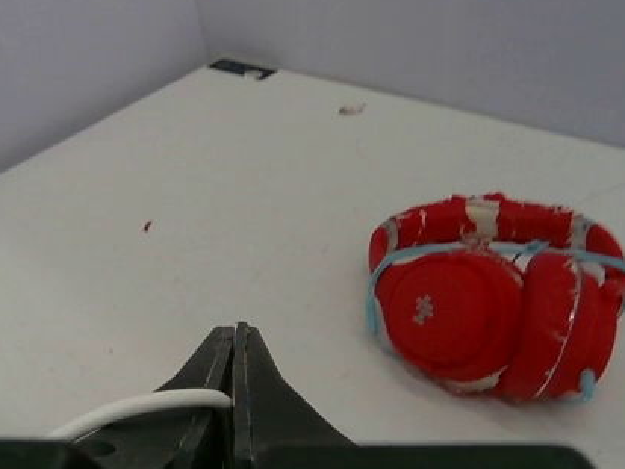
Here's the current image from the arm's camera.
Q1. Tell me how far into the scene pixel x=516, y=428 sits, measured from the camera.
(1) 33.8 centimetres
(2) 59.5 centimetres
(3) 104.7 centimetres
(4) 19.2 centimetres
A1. 1

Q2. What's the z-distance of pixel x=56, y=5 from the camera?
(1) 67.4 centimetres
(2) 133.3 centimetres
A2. 1

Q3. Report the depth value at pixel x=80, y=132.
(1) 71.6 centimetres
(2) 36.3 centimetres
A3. 1

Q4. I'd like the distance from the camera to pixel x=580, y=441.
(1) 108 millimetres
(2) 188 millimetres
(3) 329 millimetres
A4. 3

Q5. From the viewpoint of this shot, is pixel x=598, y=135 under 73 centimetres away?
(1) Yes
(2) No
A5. 1

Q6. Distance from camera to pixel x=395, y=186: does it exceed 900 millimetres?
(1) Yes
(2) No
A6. 2

